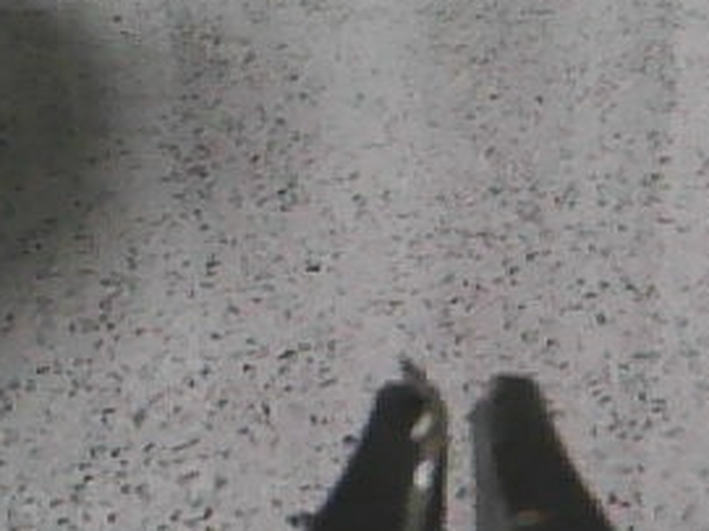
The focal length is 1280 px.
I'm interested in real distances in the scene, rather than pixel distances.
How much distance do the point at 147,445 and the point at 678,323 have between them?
0.322ft

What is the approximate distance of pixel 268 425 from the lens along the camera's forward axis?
0.223m

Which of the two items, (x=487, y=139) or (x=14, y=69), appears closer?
(x=487, y=139)

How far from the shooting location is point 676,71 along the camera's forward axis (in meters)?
0.321

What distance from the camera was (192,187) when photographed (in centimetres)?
28.7

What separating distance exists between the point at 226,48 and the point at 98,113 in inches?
1.75

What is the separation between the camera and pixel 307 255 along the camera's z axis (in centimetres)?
26.3

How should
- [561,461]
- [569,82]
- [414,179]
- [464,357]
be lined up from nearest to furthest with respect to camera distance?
[561,461], [464,357], [414,179], [569,82]

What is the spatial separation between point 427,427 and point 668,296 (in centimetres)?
15.2

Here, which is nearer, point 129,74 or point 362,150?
point 362,150

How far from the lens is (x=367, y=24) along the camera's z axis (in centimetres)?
35.3

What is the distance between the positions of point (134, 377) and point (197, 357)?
0.038 feet

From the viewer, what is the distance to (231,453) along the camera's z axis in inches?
8.58

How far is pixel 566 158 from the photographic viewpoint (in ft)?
0.948

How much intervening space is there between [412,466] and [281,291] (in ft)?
0.518

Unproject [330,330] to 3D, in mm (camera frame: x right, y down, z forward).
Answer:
(-4, 12, 243)

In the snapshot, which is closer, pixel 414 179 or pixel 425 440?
pixel 425 440

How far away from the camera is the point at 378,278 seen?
25.5 centimetres

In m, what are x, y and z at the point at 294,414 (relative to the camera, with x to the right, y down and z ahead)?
(-0.010, 0.025, 0.225)

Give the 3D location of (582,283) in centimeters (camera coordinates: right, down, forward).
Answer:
(4.5, 0.4, 25.0)

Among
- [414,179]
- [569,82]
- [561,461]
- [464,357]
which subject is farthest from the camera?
[569,82]

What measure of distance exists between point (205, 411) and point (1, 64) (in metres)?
0.154

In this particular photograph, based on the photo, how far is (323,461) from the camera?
21.5 cm
